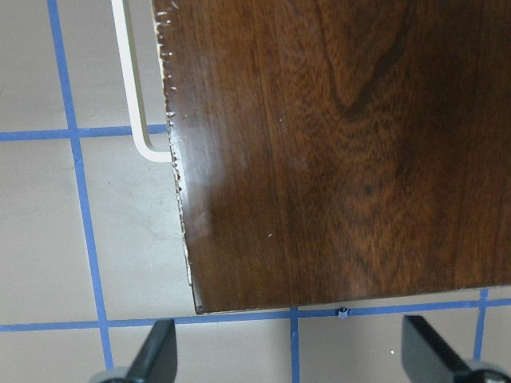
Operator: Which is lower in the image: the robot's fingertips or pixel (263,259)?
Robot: the robot's fingertips
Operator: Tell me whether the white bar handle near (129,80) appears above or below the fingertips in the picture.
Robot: above
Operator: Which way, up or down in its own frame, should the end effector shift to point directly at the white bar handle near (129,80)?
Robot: up
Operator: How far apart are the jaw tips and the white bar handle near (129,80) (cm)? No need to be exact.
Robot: about 20 cm
